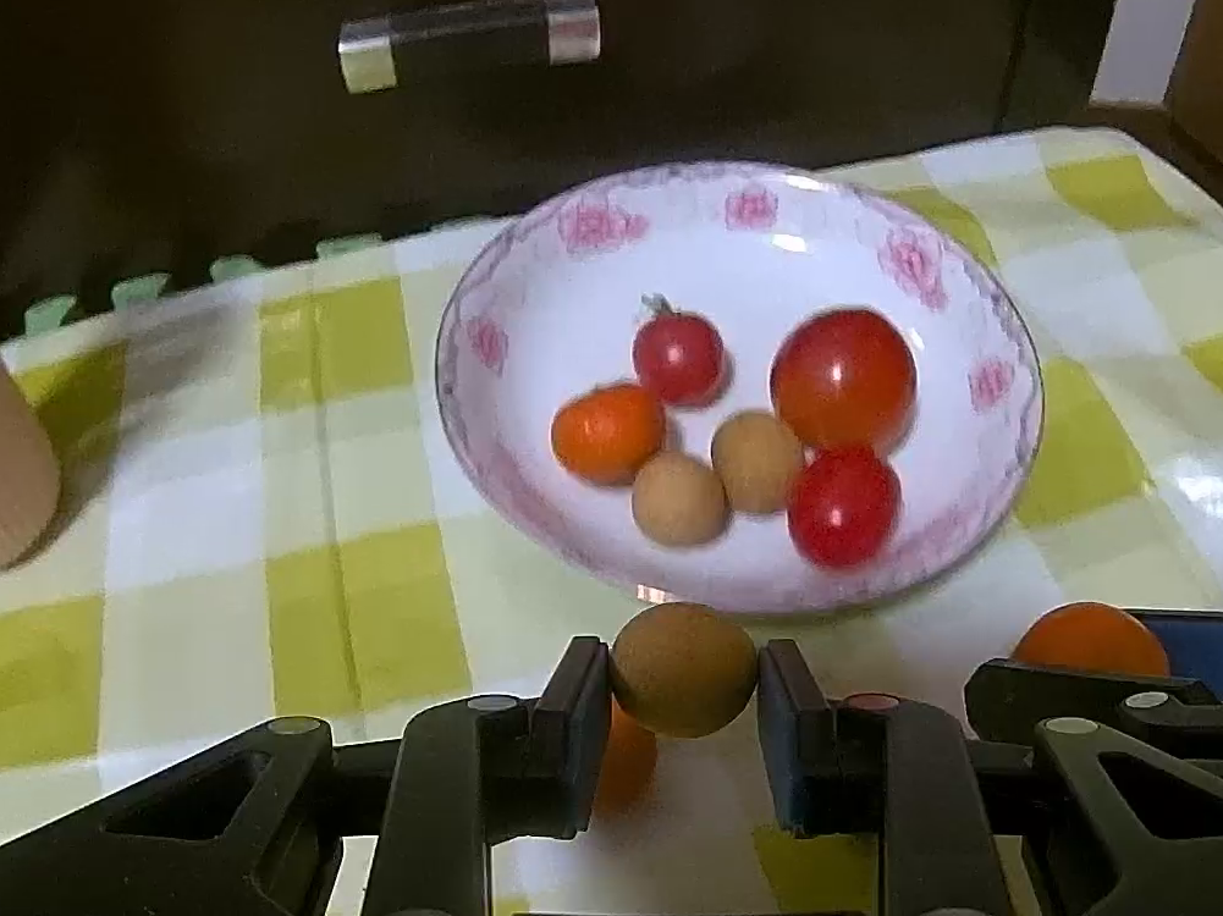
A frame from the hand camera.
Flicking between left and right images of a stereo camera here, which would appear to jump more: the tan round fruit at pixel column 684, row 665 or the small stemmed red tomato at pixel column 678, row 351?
the tan round fruit

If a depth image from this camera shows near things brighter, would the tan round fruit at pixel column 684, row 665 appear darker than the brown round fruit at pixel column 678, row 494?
no

